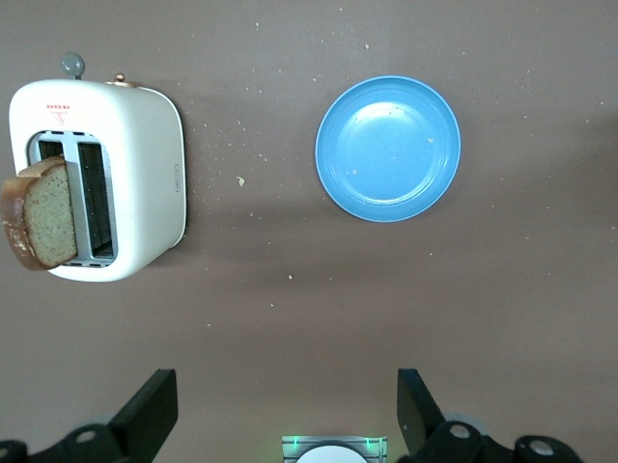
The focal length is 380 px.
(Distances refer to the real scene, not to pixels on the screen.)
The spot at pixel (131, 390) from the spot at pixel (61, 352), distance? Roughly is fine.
Roughly 14 cm.
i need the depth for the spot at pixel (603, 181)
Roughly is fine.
Roughly 54 cm.
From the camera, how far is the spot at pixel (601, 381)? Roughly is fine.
Roughly 64 cm.
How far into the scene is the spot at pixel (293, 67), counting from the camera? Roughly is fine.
Roughly 51 cm.
